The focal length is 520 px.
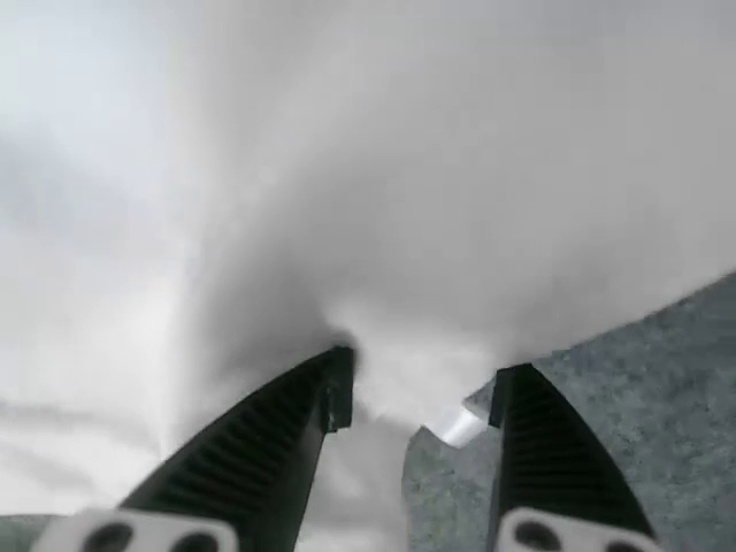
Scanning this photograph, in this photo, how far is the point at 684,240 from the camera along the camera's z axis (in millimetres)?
117

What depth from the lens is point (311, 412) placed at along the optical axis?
10.6 centimetres

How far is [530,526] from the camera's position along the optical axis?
0.248ft

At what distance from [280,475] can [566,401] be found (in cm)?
5.8

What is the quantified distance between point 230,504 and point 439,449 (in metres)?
0.078

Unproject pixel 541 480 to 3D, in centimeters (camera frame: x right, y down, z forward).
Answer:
(2.7, 3.3, 8.6)

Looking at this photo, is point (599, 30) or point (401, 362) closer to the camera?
point (599, 30)

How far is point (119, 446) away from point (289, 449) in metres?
0.071

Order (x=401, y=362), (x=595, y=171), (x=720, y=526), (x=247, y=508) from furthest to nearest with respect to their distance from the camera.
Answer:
(x=720, y=526) > (x=401, y=362) > (x=595, y=171) > (x=247, y=508)

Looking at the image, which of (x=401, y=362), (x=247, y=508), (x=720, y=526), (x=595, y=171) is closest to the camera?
(x=247, y=508)

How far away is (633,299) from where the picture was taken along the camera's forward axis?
0.411 feet

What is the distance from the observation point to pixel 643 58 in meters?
0.096

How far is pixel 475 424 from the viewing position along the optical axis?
14.3 centimetres

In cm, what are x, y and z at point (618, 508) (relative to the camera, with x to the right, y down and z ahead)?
(3.7, 3.6, 8.0)

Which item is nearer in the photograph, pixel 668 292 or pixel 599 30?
pixel 599 30

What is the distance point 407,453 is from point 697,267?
0.087 m

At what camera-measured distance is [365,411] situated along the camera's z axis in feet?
0.445

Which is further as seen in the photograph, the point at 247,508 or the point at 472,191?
the point at 472,191

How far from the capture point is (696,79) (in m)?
0.099

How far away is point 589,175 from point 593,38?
0.027 metres

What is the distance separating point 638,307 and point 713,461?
0.071 meters

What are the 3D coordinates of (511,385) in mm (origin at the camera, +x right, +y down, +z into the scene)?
(29, 24, 113)

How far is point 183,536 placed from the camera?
7.4 centimetres
